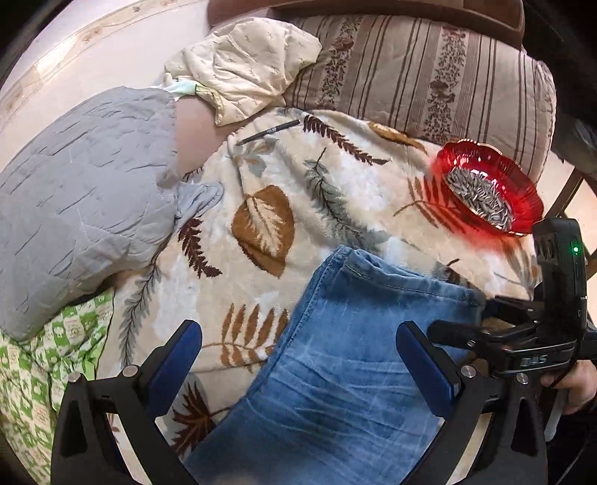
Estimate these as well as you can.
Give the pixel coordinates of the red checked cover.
I can't tell, because I don't see any red checked cover.
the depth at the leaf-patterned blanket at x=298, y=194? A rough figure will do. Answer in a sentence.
In this image, the depth of the leaf-patterned blanket at x=298, y=194 is roughly 34 cm.
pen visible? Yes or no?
Yes.
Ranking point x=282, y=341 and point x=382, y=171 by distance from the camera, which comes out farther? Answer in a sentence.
In terms of distance to the camera, between point x=282, y=341 and point x=382, y=171 the larger belongs to point x=382, y=171.
